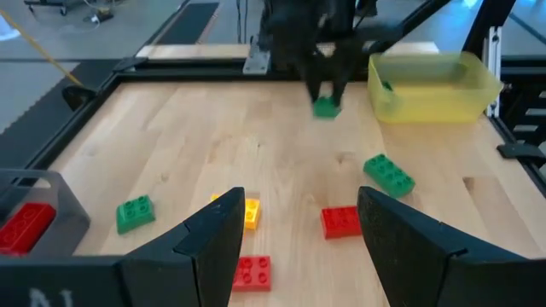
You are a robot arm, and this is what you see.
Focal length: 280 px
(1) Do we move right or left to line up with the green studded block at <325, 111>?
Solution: Right
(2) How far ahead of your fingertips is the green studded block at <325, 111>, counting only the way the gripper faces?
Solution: 28.4 centimeters
